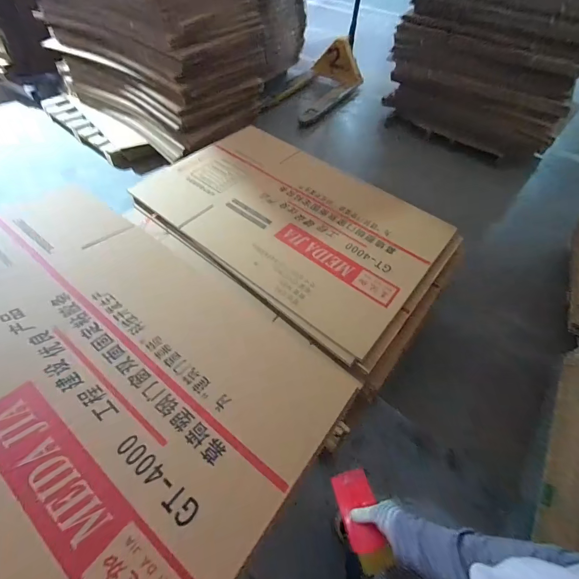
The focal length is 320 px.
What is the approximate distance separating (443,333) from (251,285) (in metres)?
0.943

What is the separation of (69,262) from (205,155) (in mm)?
1020

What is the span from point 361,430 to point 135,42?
263.2 centimetres

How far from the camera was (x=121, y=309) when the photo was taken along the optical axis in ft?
3.025

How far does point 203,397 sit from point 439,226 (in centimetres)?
130.6

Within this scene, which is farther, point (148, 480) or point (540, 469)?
point (540, 469)

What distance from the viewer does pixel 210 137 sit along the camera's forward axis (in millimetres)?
2385

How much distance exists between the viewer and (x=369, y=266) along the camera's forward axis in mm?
1391

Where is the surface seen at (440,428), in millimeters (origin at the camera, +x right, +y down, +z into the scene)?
(691, 633, 1479)

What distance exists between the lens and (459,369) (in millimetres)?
1520

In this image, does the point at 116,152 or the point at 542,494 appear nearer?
the point at 542,494

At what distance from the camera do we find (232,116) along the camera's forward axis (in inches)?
97.13

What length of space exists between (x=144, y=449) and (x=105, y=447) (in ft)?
0.262

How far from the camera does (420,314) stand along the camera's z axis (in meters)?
1.393

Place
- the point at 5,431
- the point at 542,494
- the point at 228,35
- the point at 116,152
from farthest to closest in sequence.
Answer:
the point at 116,152, the point at 228,35, the point at 542,494, the point at 5,431

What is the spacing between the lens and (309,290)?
4.156 feet

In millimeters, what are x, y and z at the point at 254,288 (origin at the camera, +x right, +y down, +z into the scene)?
(-139, -8, 1256)

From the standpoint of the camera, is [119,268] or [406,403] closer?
[119,268]

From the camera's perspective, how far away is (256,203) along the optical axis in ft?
5.034

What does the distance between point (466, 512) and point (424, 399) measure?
44.3 centimetres

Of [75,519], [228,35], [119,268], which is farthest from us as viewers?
[228,35]

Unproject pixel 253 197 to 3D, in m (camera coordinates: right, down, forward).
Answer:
(-0.178, -0.458, 1.553)

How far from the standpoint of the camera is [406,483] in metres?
1.452
